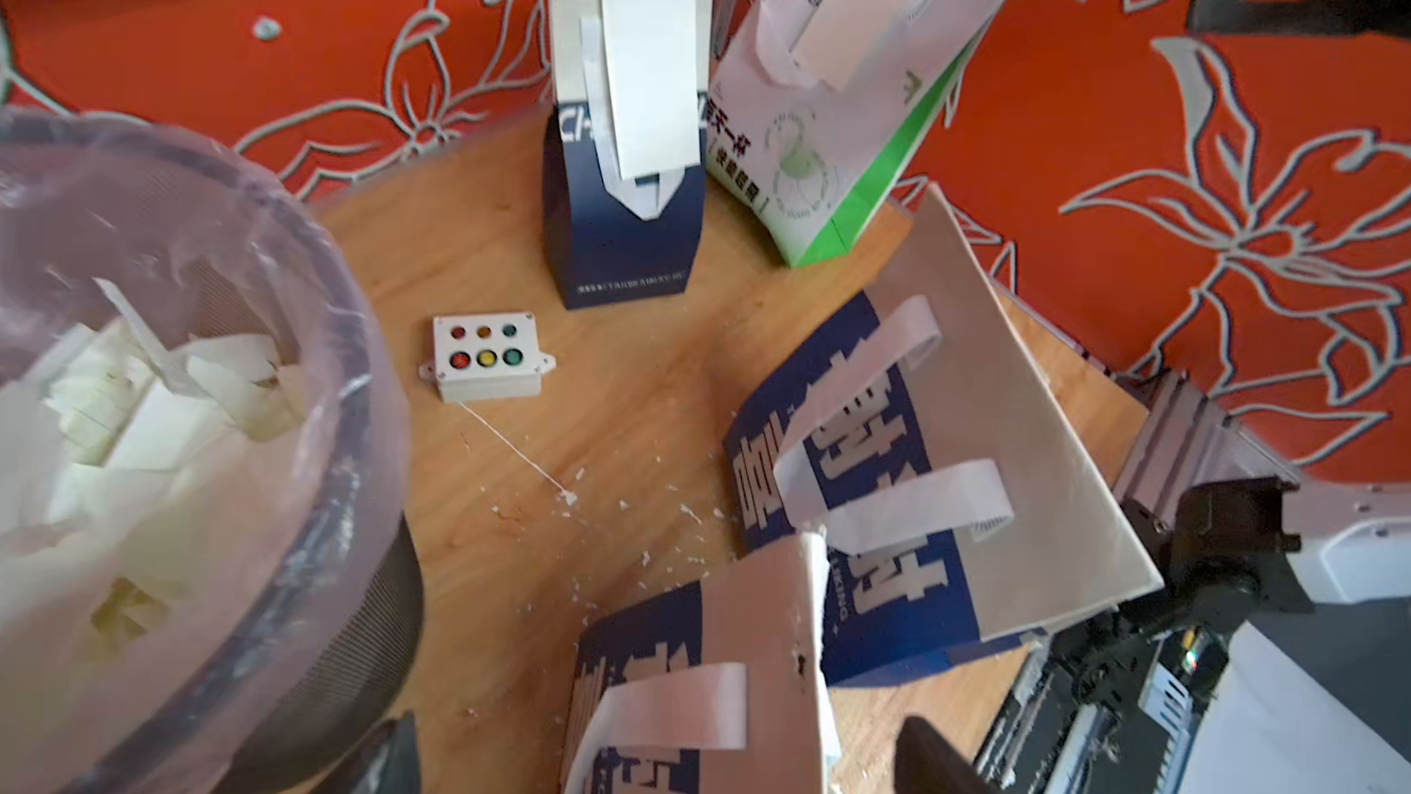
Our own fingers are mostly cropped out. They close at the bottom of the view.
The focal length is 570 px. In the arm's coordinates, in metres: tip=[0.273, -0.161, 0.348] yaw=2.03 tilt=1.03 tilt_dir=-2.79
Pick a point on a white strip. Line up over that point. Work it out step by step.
White strip: at (687, 706)
Going straight down, the gripper lands at: (579, 782)
Offset right in the image ≈ 0.033 m
Offset up in the image ≈ 0.020 m
Image right, in the arm's axes = (cos(yaw), sin(yaw)) = (cos(2.03), sin(2.03)) = (-0.443, 0.896)
Image up, in the arm's axes = (-sin(yaw), cos(yaw)) = (-0.896, -0.443)
Move = offset right × image right + offset up × image up = 0.033 × (-0.443, 0.896) + 0.020 × (-0.896, -0.443) = (-0.033, 0.021) m
New position = tip + move = (0.273, -0.161) + (-0.033, 0.021) = (0.240, -0.140) m
Distance to move = √((-0.033)² + 0.021²) = 0.039 m
Lined up already (within 0.02 m)? 0.039 ≥ 0.02, so no
